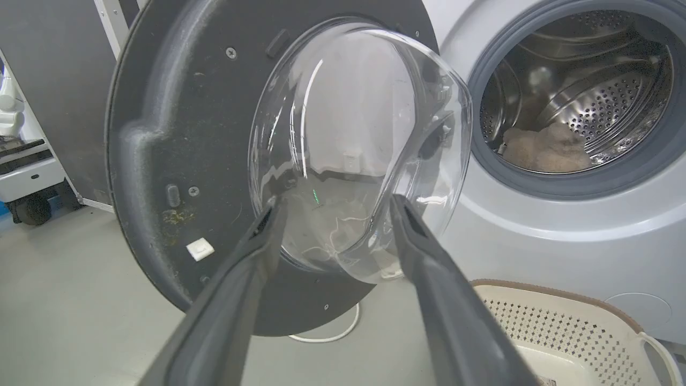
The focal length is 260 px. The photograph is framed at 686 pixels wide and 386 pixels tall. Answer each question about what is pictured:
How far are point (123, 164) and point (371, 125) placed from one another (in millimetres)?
203

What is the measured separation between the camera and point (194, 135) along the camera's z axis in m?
0.192

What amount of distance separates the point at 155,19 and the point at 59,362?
983 millimetres

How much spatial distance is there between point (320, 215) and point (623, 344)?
59.2cm

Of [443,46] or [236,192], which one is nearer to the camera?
[236,192]

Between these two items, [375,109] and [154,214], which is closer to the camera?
[154,214]

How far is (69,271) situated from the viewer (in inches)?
40.87

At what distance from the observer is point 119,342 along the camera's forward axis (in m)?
0.695

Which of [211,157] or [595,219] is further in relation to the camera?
[595,219]

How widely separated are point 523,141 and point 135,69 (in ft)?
2.620

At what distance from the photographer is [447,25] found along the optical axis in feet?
1.389

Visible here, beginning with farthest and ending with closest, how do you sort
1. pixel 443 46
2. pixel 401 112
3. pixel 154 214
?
pixel 443 46 → pixel 401 112 → pixel 154 214

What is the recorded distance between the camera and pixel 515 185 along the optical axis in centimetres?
50.7

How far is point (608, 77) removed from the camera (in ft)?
2.006

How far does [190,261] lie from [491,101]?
2.813 ft

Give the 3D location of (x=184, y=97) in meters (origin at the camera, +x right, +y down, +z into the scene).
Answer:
(-0.111, -0.064, 0.182)

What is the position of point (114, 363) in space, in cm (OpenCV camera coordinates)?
(-57.9, 45.0, 63.2)

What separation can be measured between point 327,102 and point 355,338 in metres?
0.589

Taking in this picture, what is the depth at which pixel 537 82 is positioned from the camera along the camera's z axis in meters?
0.706

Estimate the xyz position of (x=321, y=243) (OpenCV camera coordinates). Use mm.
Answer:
(-20, 55, 257)

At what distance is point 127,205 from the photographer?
17.6 cm

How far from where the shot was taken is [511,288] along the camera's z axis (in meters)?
0.520

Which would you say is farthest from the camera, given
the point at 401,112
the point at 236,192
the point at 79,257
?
the point at 79,257
